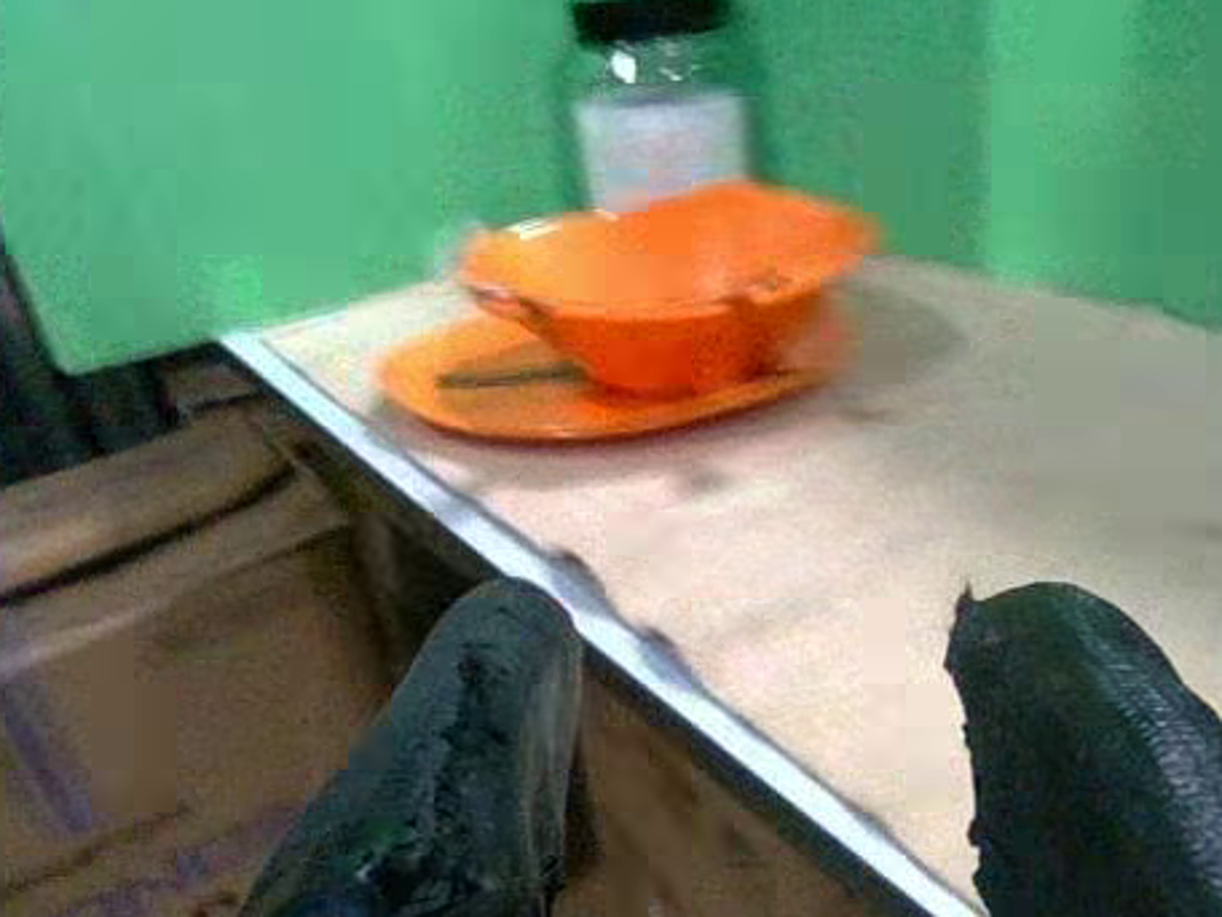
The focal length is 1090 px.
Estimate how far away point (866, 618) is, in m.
0.310
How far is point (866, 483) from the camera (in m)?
0.380
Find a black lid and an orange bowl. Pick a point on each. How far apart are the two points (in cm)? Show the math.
Black lid: pixel (593, 25), depth ~ 61.3 cm
Orange bowl: pixel (719, 325), depth ~ 41.3 cm
Offset in the image plane ~ 21.9 cm
Depth offset = 61.3 - 41.3 = 20.0 cm
Straight-line distance = sqrt(offset in the image plane**2 + depth offset**2) = sqrt(21.9**2 + 20.0**2) = 29.7 cm
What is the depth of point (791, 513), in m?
0.369
